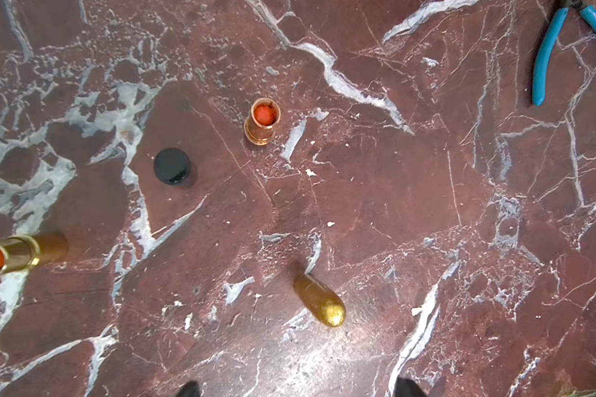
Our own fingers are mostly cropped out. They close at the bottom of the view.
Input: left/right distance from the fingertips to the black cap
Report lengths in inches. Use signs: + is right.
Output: -2.8
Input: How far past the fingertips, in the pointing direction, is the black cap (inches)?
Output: 4.5
